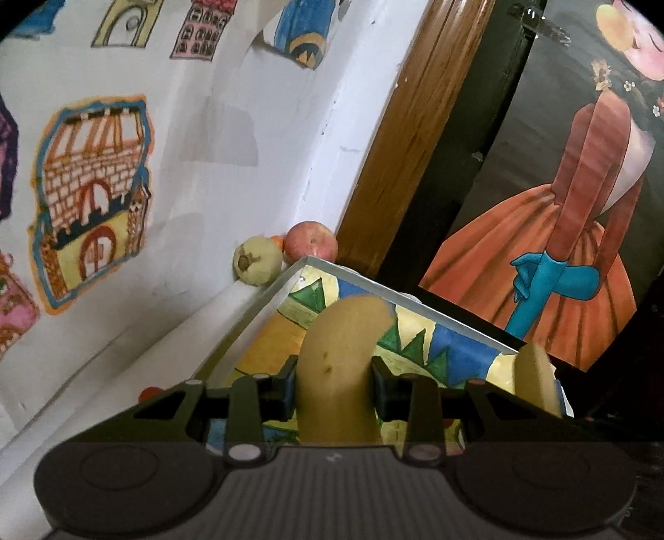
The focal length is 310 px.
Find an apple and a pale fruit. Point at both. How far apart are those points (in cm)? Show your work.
Apple: pixel (310, 237), depth ≈ 36.8 cm
Pale fruit: pixel (257, 259), depth ≈ 30.6 cm
Difference across the image ≈ 5.9 cm
Depth difference = 36.8 - 30.6 = 6.2 cm
Total distance = √(difference across the image² + depth difference²) = √(5.9² + 6.2²) = 8.6 cm
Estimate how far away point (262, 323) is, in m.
0.276
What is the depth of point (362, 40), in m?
0.302
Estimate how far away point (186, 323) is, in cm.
25.7
